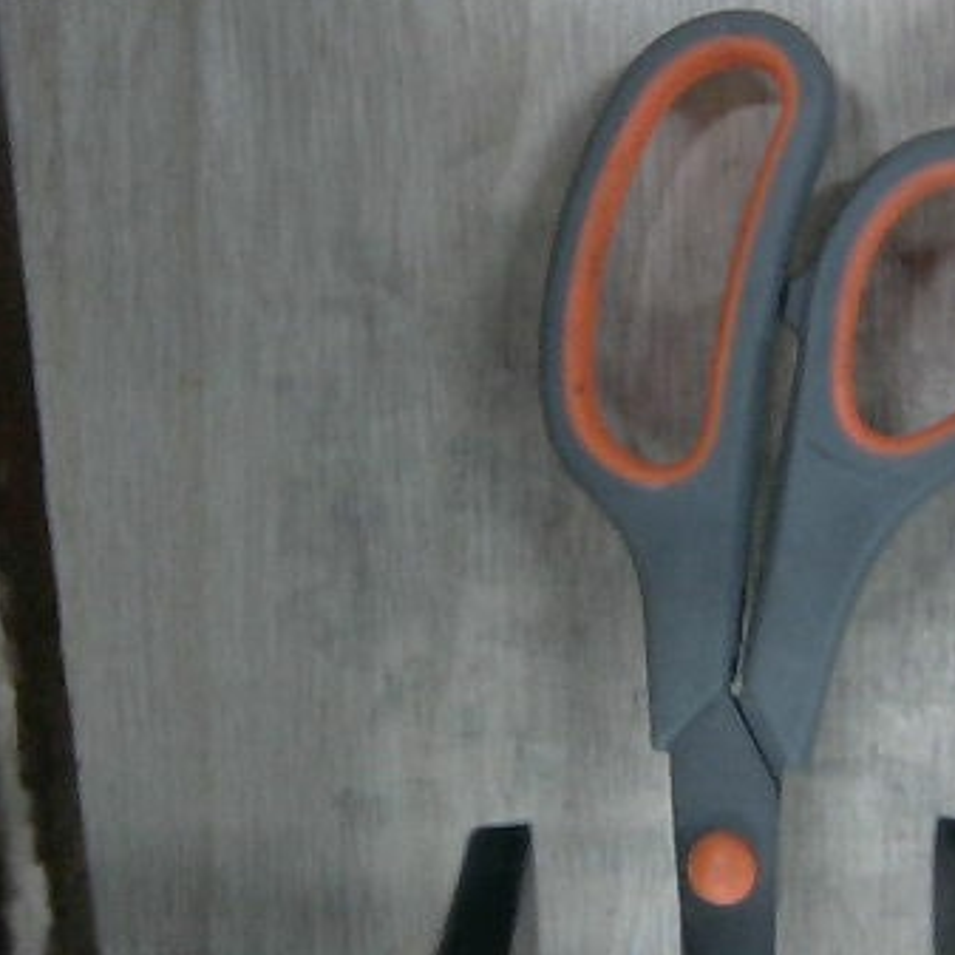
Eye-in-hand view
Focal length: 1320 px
How far ahead along the tool axis is the handle at pixel x=675, y=511 from the TCP? Reply in plain English.
Answer: 0.038 m more.
From the wrist cam's point of view, where is the handle at pixel x=675, y=511 relative to the gripper's aim, horizontally and vertically? Reply in plain English.
Answer: It needs 0.006 m left and 0.040 m up.
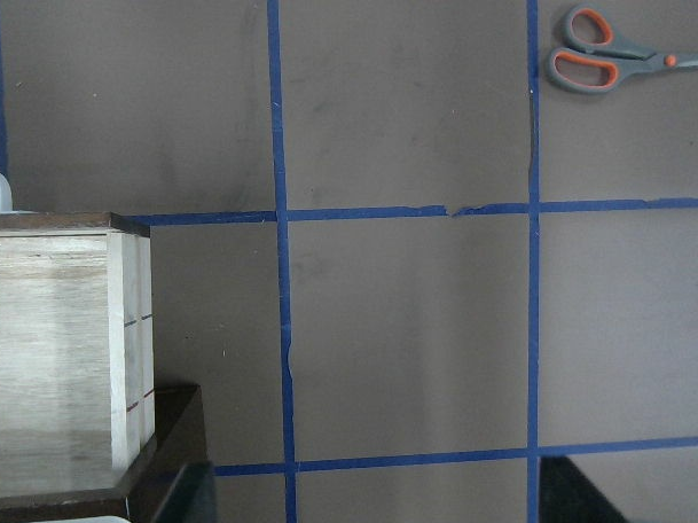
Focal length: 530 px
How far ahead along the tool axis is the handle at pixel x=1, y=200 from the TCP? Reply in plain English.
Answer: 0.174 m more.
From the wrist cam's point of view, where is the handle at pixel x=1, y=200 relative to the gripper's aim, horizontally and vertically? Reply in plain English.
Answer: It needs 0.218 m left and 0.087 m up.
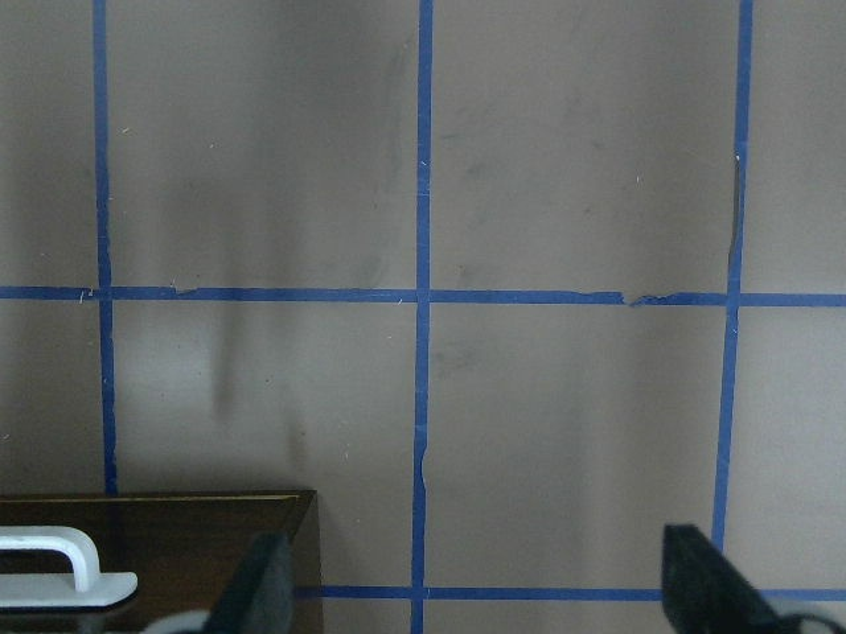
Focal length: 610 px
How far ahead along the tool axis is the handle from the TCP? Reply in plain English.
Answer: 0.174 m more.
From the wrist cam's point of view, where is the handle relative to the gripper's aim, horizontally and vertically? Reply in plain English.
Answer: It needs 0.213 m left and 0.087 m down.
